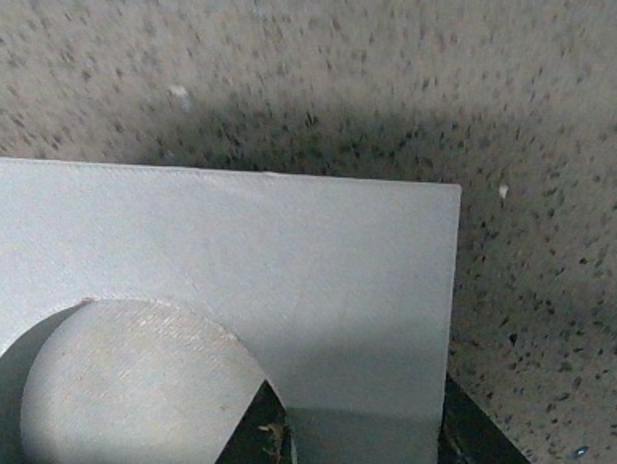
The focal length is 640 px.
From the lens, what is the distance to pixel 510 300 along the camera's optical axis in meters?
0.18

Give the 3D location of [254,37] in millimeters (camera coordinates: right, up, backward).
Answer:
(-16, 57, -187)

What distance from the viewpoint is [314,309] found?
0.09 metres

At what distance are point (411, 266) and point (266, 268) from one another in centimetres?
2.0

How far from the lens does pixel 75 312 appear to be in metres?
0.10

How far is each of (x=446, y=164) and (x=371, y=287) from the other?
0.10 meters

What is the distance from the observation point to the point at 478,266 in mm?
182

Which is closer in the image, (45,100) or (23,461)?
(23,461)

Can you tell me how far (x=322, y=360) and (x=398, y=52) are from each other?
0.398ft

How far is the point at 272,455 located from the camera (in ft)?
0.25

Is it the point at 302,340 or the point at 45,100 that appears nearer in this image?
the point at 302,340

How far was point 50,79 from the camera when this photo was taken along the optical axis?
19.1 cm

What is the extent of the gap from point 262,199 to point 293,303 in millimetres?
15

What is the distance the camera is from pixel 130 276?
0.295ft

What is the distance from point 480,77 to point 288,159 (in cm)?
5.9

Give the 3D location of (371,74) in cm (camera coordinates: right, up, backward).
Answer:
(1.8, 4.5, -18.5)

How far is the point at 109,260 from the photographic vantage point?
9.0 centimetres

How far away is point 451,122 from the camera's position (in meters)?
0.18

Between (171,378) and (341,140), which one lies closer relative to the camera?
(171,378)

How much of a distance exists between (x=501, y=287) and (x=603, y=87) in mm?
63

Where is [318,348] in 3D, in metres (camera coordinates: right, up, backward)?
(0.001, -0.016, -0.088)
